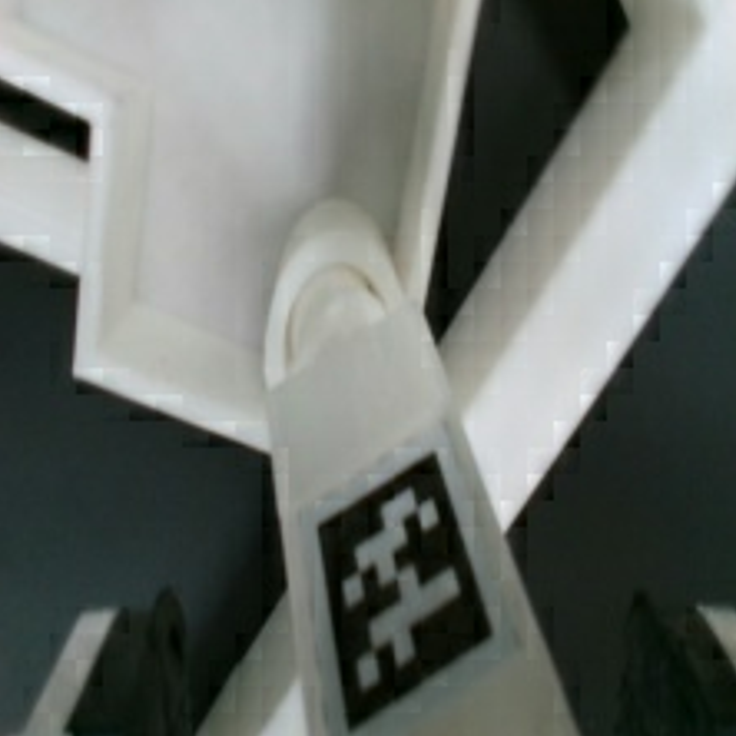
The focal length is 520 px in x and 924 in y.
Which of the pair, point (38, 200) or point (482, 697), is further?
point (38, 200)

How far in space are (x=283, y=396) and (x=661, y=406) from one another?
4.76 inches

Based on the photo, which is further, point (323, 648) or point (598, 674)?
point (598, 674)

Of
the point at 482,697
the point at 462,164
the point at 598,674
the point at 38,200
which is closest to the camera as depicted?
the point at 482,697

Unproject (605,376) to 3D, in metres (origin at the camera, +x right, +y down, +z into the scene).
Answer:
(0.055, 0.001, 0.121)

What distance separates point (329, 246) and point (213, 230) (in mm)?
36

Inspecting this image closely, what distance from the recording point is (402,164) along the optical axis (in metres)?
0.136

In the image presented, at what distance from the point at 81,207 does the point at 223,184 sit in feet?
0.105

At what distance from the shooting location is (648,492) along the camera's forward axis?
0.536ft

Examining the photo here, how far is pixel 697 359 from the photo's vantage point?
0.514 ft

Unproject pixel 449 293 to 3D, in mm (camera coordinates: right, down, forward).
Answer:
(23, -12, 146)

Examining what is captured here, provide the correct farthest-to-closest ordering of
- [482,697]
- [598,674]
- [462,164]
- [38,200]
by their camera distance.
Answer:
[598,674] → [462,164] → [38,200] → [482,697]

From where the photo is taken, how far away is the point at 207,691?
0.535 feet

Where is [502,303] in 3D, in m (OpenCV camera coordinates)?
(0.032, -0.009, 0.123)

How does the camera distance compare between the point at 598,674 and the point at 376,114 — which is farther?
the point at 598,674

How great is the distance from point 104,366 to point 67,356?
0.032 m

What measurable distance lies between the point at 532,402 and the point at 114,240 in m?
0.097

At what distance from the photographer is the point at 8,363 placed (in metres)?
0.140

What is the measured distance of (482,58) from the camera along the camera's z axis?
0.135 meters

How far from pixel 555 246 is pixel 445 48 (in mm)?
35

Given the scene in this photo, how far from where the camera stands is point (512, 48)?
5.33 inches

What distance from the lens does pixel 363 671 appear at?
0.235 feet

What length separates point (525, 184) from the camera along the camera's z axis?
0.142m
